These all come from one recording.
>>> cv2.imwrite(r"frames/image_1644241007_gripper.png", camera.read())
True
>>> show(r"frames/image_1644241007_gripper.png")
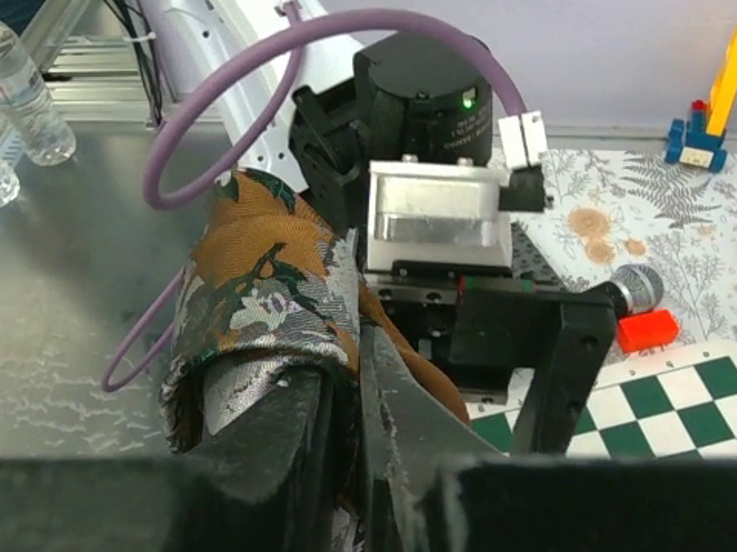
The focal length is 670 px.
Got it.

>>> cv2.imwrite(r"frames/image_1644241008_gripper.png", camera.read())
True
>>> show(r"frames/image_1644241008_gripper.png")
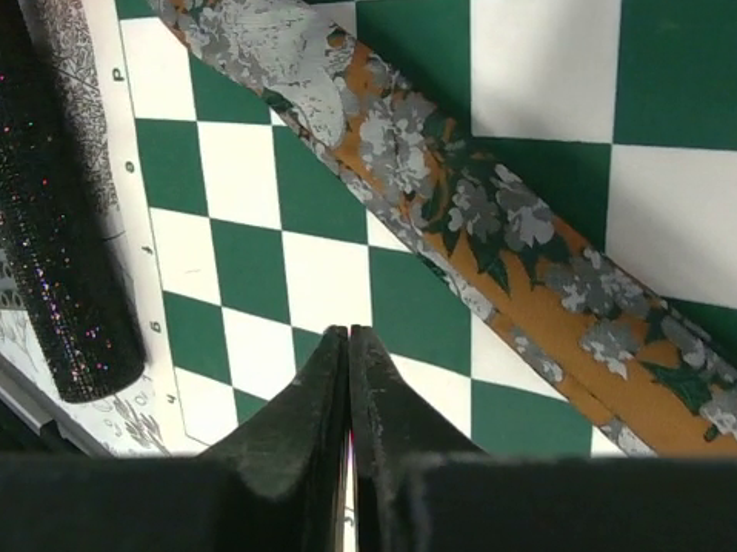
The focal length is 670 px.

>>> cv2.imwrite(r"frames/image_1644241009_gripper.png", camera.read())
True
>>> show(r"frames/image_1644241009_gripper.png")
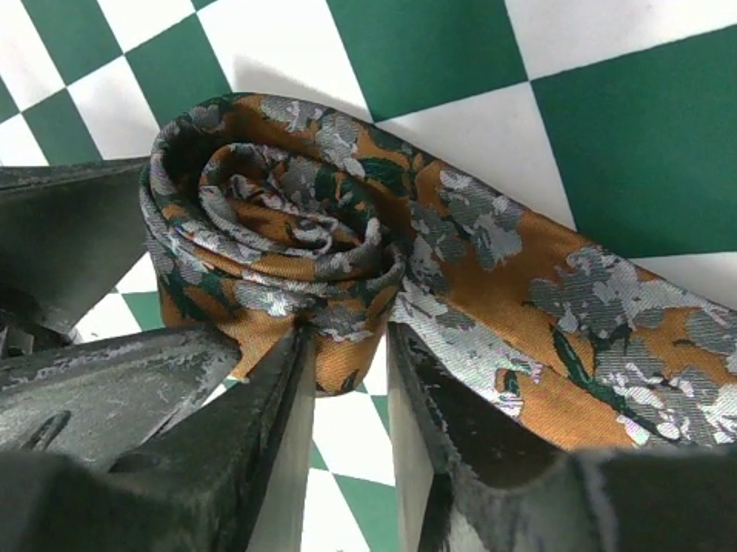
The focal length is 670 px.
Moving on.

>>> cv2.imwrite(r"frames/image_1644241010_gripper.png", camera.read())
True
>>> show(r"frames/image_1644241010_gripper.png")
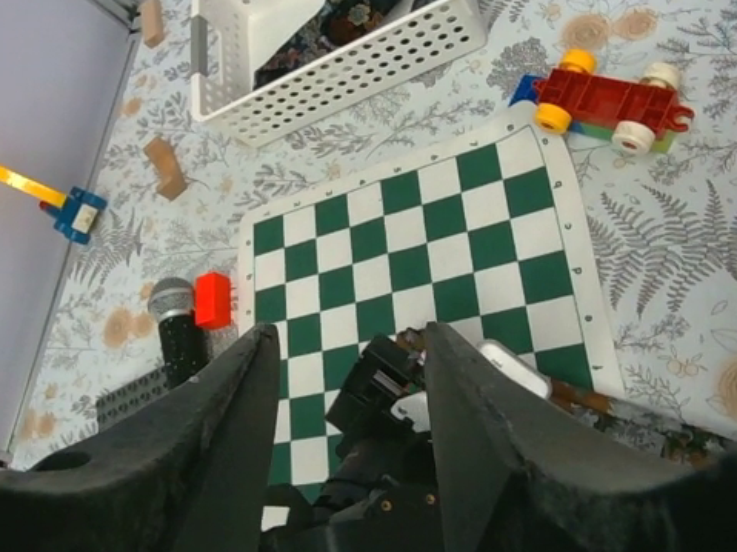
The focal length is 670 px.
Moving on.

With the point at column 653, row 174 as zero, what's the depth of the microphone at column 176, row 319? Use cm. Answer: The microphone at column 176, row 319 sits 14.5 cm further back.
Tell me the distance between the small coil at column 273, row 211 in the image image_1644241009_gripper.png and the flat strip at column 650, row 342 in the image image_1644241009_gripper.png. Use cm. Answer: About 7.9 cm apart.
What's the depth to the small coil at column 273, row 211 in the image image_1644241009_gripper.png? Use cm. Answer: I'd estimate 14.2 cm.
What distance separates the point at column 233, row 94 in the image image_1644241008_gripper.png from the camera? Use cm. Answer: 22.7 cm.
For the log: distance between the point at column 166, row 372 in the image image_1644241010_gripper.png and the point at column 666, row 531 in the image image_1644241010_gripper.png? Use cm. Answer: Roughly 62.7 cm.
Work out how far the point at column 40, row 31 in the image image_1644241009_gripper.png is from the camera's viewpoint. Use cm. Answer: Maybe 19.7 cm.
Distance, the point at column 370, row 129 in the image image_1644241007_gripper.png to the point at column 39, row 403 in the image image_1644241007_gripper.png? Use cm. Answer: My estimate is 50.4 cm.
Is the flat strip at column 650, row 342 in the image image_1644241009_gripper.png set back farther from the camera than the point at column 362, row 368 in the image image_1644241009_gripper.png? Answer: No.
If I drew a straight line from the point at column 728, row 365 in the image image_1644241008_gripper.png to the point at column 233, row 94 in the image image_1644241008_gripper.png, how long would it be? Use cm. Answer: Looks like 17.0 cm.
